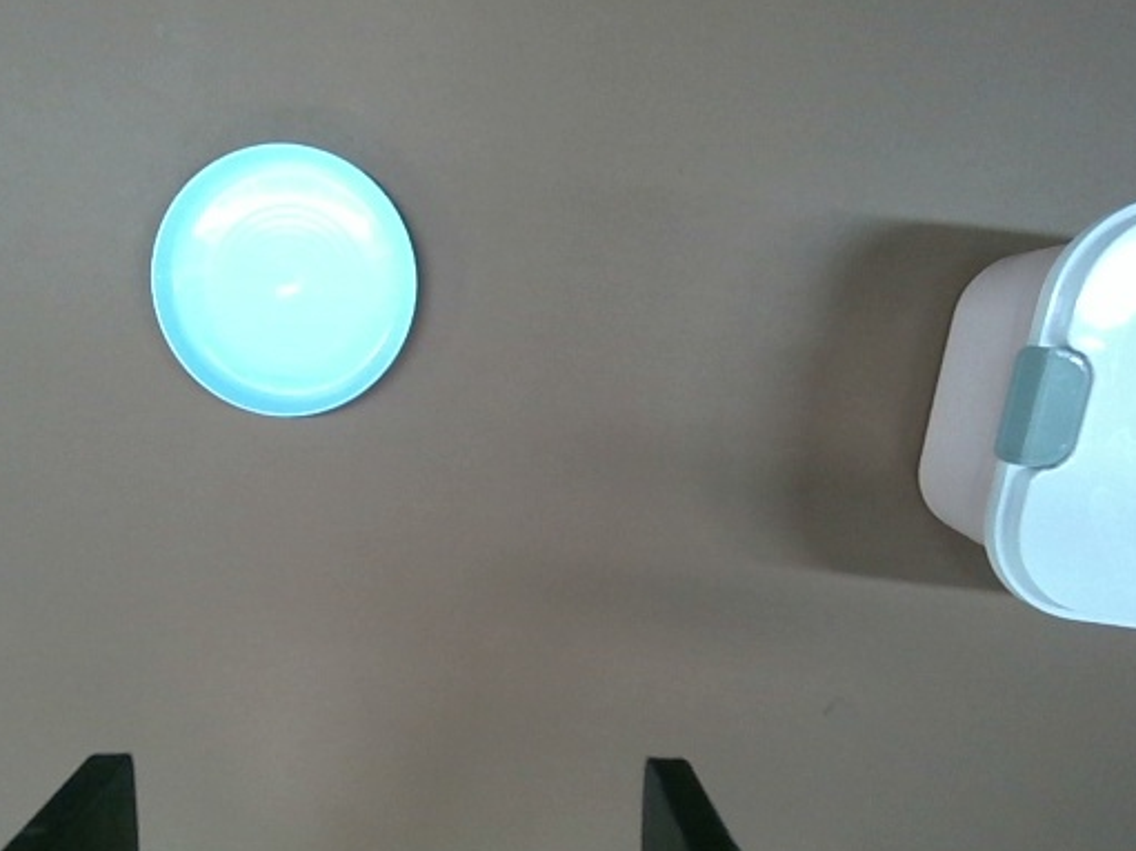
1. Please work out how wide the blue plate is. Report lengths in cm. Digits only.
18.5
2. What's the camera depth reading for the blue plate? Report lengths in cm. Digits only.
60.4
